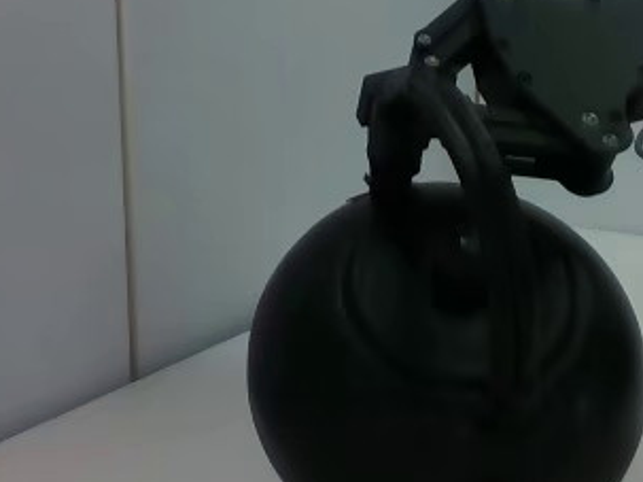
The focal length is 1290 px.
From the camera, how far is the surface at (497, 308)? In meters, please. 0.360 m.
Between the surface at (574, 440) and the surface at (122, 156), how much farther out is the latter? In meters, please. 0.281 m.
What's the camera depth reading for the surface at (429, 289)? In meters, please. 0.377 m.
Work out how far the surface at (446, 198) is from the surface at (122, 156). In meters, please. 0.290 m.
Of the surface at (446, 198) and the surface at (138, 109), which is a longer way from the camera? The surface at (138, 109).
